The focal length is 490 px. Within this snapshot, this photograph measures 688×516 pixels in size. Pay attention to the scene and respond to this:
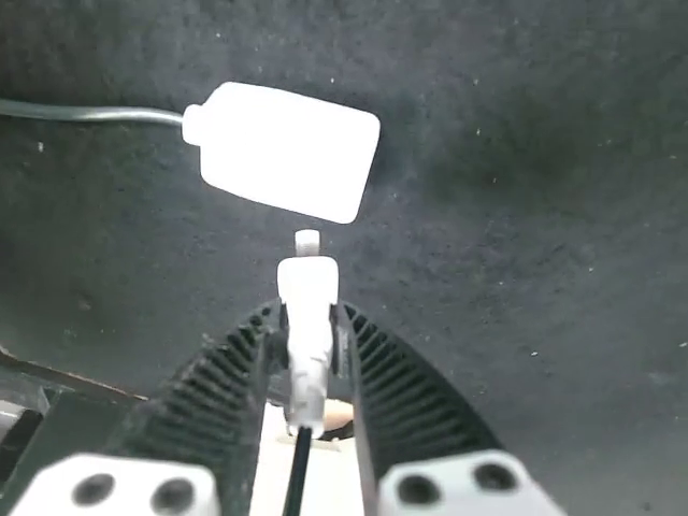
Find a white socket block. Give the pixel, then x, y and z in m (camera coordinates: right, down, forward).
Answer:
[282,149], at (-0.015, -0.028, 0.135)

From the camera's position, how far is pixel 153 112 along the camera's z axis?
151 mm

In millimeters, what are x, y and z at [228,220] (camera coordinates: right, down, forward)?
(-40, -11, 177)

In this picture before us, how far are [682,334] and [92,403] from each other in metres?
0.274

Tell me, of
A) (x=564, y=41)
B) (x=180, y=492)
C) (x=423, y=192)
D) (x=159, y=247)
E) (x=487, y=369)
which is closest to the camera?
(x=180, y=492)

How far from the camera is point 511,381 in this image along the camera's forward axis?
0.222 meters

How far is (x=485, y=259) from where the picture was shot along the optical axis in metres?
0.178

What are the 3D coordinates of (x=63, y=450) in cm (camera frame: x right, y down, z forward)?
(-13.6, 9.9, 24.2)

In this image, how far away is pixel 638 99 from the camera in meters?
0.138

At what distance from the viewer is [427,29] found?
131mm

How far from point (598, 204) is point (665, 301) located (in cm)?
5.7

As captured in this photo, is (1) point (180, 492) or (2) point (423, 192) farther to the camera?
(2) point (423, 192)

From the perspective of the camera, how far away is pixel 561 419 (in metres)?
0.238

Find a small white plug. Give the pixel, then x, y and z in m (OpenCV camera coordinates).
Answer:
(307, 281), at (-0.008, 0.008, 0.129)

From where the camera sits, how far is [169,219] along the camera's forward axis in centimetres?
17.9

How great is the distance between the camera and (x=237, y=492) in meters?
0.083

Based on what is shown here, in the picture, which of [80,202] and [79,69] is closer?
[79,69]

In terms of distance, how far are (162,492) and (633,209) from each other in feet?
0.520
